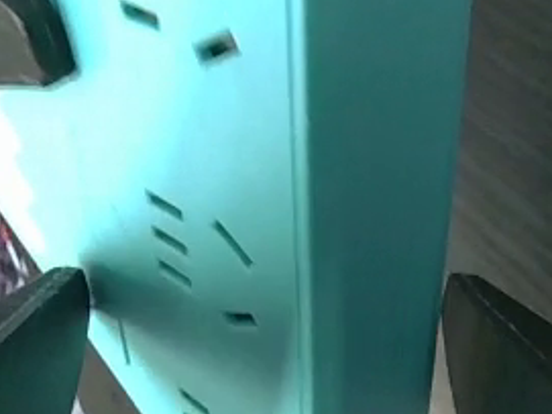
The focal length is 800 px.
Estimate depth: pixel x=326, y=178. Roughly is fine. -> The camera is separated from pixel x=326, y=178 by 4 in.
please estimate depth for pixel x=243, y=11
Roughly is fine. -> From where the picture was taken, pixel x=243, y=11 is about 3 in away.
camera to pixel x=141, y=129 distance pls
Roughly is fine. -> The range from the camera to pixel x=141, y=129 is 4 in.
